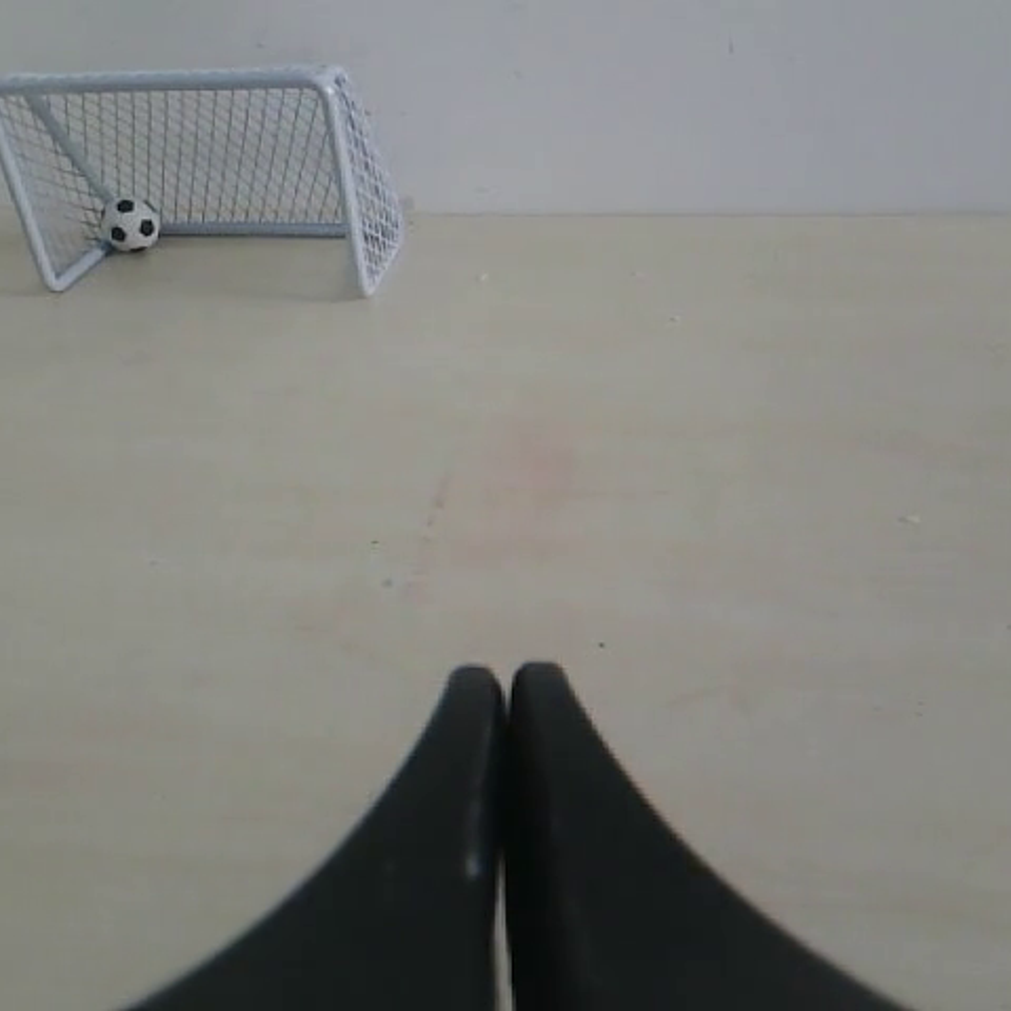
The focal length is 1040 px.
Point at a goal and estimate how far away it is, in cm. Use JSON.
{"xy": [184, 89], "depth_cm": 54.6}
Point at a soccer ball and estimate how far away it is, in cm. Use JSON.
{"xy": [131, 222], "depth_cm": 66.8}
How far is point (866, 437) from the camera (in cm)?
45.4
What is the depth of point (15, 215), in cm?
73.8
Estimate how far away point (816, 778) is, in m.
0.315
